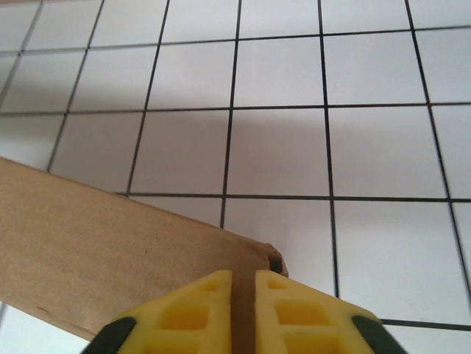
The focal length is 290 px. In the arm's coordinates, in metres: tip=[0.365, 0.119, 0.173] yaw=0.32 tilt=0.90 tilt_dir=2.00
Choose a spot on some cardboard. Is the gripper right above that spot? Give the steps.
Cardboard: pixel (87, 254)
Going straight down, the gripper lands at: (242, 288)
Error right in the picture ~ -0.060 m
Error up in the picture ~ 0.013 m
Picture right, in the arm's axes = (cos(yaw), sin(yaw)) = (cos(0.32), sin(0.32)) = (0.949, 0.315)
Picture up, in the arm's axes = (-sin(yaw), cos(yaw)) = (-0.315, 0.949)
Move = error right * picture right + error up * picture up = -0.060 * (0.949, 0.315) + 0.013 * (-0.315, 0.949) = (-0.061, -0.007) m
Goal = tip + move = (0.365, 0.119) + (-0.061, -0.007) = (0.304, 0.112) m
Length of the move = sqrt((-0.061)**2 + (-0.007)**2) = 0.061 m
Lined up (within 0.02 m)? 0.061 >= 0.02, so no
